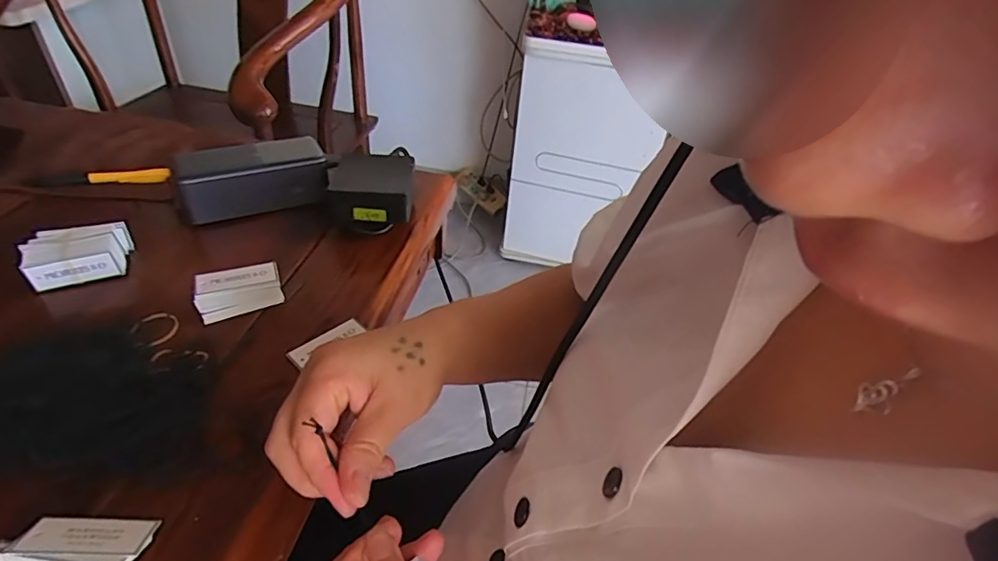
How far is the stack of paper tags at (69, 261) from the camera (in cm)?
42.1
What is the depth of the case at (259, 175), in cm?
50.2
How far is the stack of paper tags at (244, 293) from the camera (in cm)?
40.8
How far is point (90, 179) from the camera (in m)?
0.510
